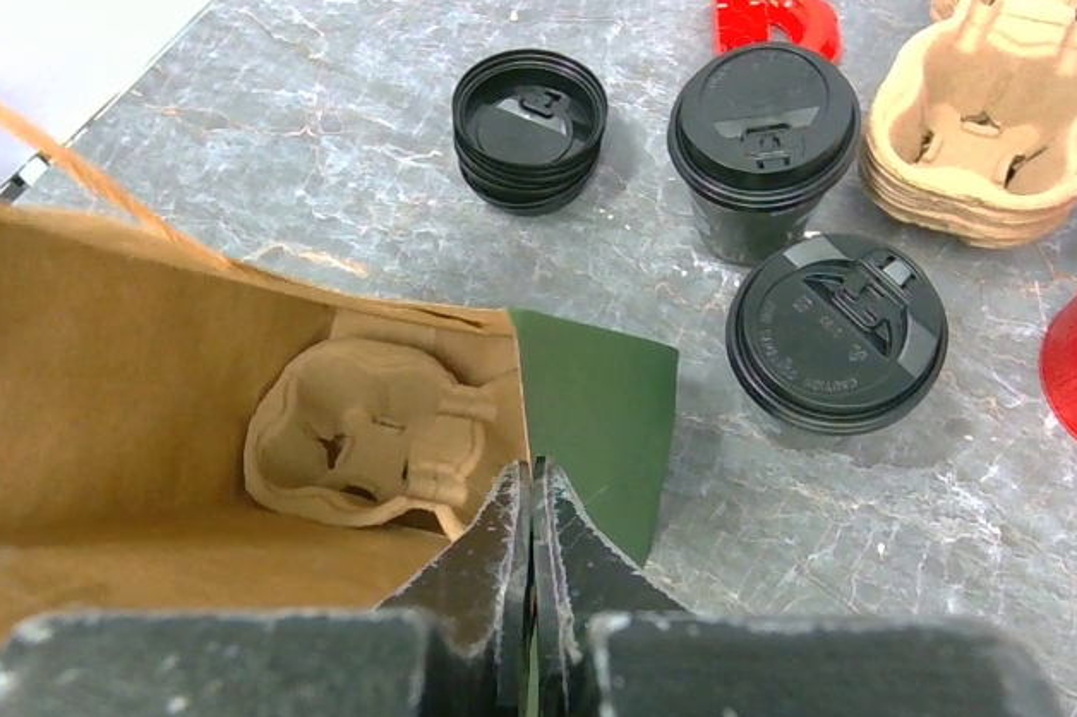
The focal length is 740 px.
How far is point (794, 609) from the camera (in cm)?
37.4
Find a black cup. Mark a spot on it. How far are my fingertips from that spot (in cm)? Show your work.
Where the fingertips would meet: at (533, 480), depth ≈ 15.0 cm
Black cup: at (765, 127), depth ≈ 34.9 cm
Forward = object depth − fingertip depth = 34.9 − 15.0 = 19.9 cm
Right of the fingertips ≈ 10.7 cm
Down from the fingertips ≈ -14.4 cm
Distance = √(forward² + right² + down²) = √(19.9² + 10.7² + (-14.4)²) = 26.8 cm
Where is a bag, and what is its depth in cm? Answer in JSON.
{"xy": [33, 489], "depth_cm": 26.0}
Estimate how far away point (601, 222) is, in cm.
46.5
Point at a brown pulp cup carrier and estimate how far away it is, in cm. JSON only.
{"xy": [997, 112], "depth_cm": 39.1}
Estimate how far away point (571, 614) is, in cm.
7.6
